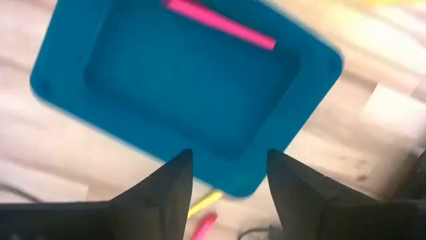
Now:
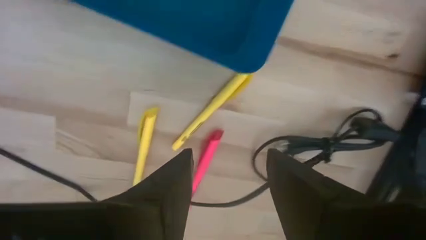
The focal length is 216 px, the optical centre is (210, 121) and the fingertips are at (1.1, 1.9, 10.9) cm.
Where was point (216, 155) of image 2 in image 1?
[210, 232]
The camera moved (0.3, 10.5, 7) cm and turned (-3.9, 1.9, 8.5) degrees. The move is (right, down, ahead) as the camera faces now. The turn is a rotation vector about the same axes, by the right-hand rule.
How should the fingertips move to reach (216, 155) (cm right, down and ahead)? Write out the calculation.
Same point in image 1: (210, 232)
Lens distortion: small
Corrected for the turn = (210, 232) rotated by (3.9, -1.9, -8.5) degrees = (218, 213)
Shift in y = 213 - 155 = 58 px
Pixels from centre = 213 - 121 = 92 px
Depth = (focal length × move down - pixels from centre × move ahead) / shift = (216 × 10.5 - 92 × 7) / 58 = (2268 - 644) / 58 = 1624 / 58 = 28.0 cm
Right of the camera = (x - centre x) × depth / focal length = (216 - 210) × 28.0 / 216 = 0.8 cm
Down from the camera = (y - centre y) × depth / focal length = (155 - 121) × 28.0 / 216 = 4.4 cm
From the fingertips = (right, down, depth) - fingertips = (0.8, 4.4, 28.0) - (1.1, 1.9, 10.9) = (-0.3, 2.5, 17.1) cm
If I closed now, would that point be between the fingertips? no
